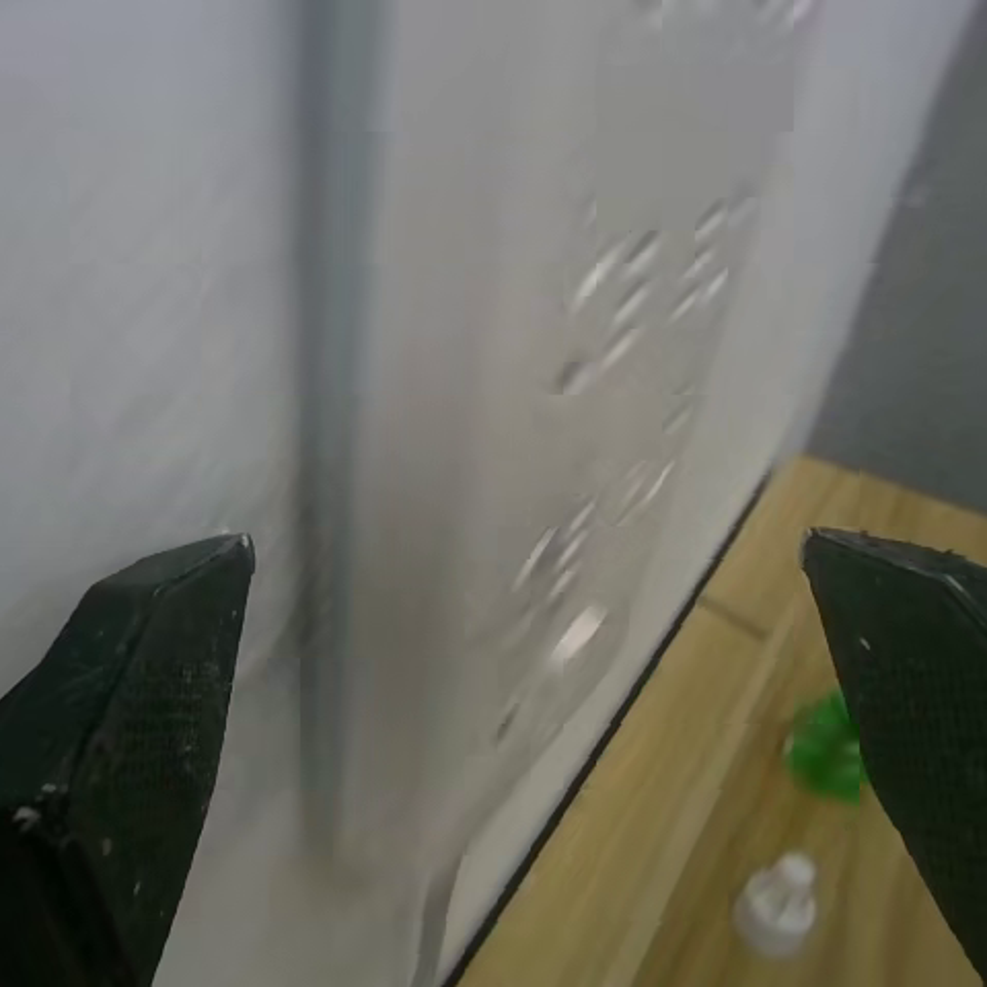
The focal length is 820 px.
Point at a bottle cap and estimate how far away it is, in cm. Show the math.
Position in the image: (778, 903)
Opposite edges: (735, 904), (817, 904)
Size in the image = 817 − 735 = 82 px
Physical size ≈ 3.2 cm
Depth = focal length × physical size ÷ size in the image = 820 × 3.2 ÷ 82 = 32.0 cm
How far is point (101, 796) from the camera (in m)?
0.062
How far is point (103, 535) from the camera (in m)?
0.090
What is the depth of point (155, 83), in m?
0.072
